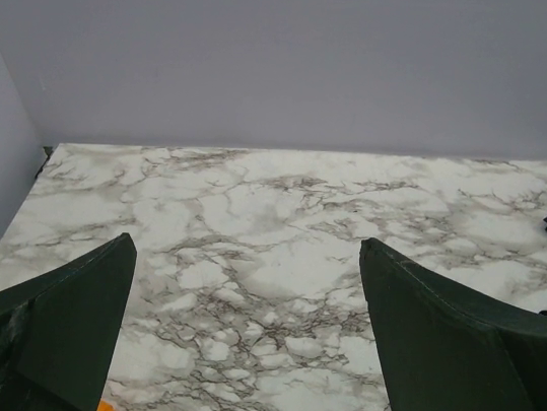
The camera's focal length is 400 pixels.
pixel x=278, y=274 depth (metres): 0.49
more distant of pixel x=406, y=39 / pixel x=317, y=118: pixel x=317, y=118
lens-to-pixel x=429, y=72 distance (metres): 0.58
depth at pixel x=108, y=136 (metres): 0.65
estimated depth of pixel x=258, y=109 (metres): 0.62
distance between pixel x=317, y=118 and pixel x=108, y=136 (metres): 0.35
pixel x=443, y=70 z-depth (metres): 0.58
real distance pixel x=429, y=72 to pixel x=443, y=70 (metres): 0.02
